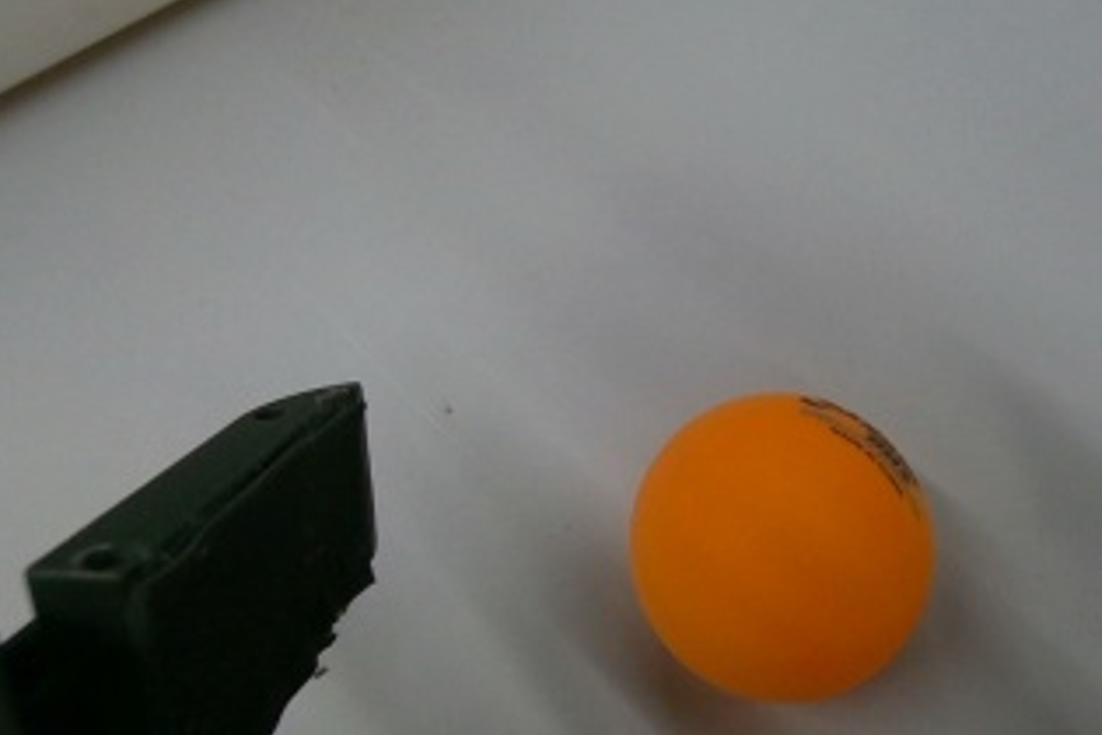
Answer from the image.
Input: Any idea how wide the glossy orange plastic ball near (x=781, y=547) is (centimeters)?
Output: 3.8 centimeters
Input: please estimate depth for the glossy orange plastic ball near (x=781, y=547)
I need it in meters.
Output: About 0.089 meters.
